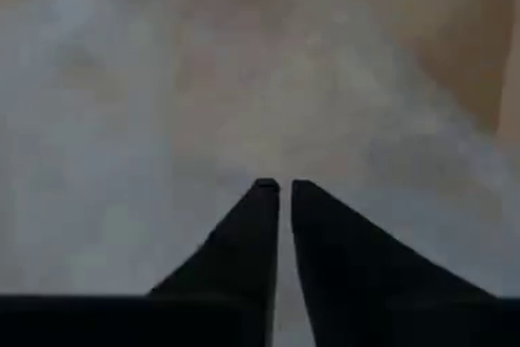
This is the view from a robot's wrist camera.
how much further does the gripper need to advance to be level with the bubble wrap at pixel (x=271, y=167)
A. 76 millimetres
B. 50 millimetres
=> B
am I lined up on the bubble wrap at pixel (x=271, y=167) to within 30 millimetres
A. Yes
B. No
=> A
